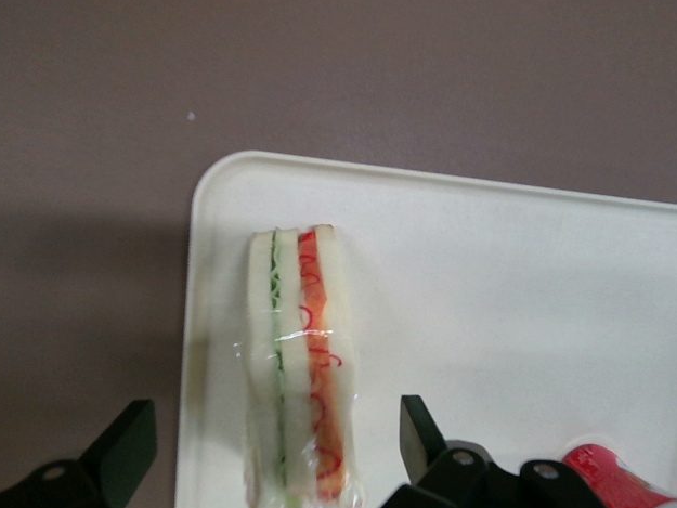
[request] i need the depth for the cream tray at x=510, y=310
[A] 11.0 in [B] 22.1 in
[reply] A
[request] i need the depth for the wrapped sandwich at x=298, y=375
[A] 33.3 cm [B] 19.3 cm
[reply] B
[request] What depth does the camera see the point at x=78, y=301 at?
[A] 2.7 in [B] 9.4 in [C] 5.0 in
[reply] B
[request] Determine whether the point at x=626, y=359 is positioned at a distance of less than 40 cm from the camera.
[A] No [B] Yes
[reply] B
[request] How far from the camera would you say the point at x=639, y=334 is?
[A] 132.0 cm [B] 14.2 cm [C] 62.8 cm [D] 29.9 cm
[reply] D
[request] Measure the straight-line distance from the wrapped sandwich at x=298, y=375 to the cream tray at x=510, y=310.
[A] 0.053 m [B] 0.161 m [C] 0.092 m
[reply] B
